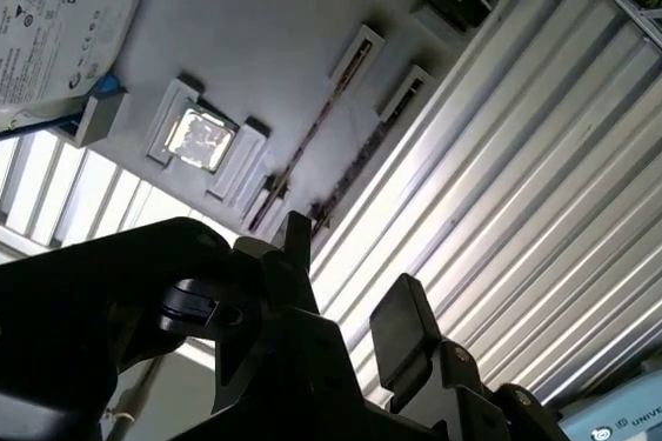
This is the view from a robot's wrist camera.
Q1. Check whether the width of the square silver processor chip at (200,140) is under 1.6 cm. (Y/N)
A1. N

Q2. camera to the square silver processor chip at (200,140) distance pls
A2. 29.3 cm

